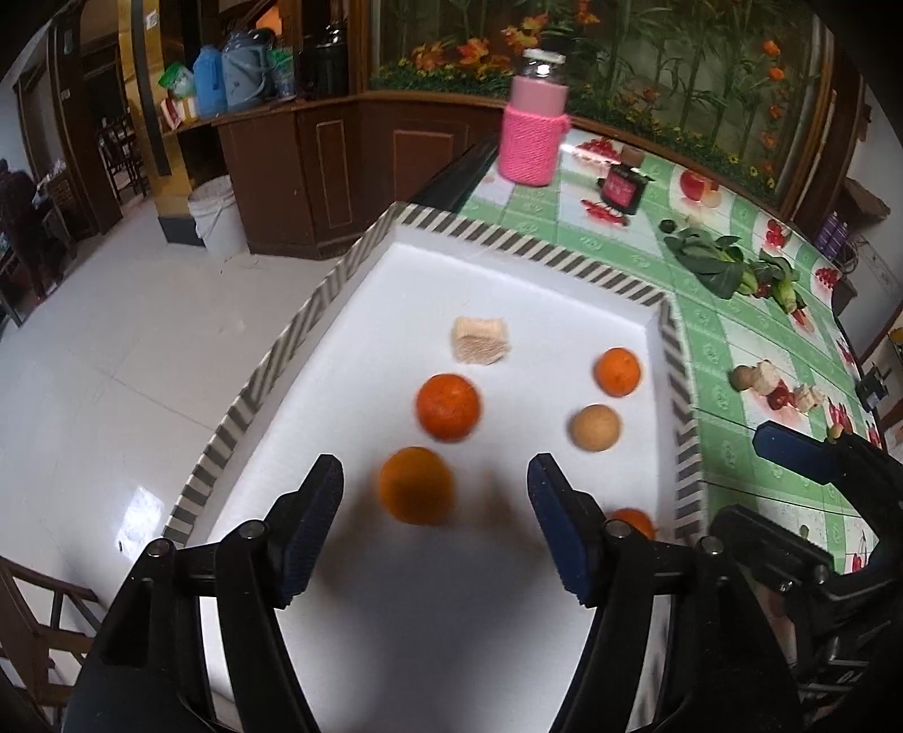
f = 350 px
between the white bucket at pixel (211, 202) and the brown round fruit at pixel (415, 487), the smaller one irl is the brown round fruit.
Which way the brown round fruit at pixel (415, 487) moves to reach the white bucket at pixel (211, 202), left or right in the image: left.
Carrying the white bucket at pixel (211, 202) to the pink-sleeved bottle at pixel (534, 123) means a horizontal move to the right in the frame.
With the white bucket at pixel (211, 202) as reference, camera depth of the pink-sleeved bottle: closer.
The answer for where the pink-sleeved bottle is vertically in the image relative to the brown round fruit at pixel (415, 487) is up.
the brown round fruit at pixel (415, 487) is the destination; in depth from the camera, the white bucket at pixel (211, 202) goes closer
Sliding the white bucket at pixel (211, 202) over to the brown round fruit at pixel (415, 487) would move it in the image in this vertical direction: down.
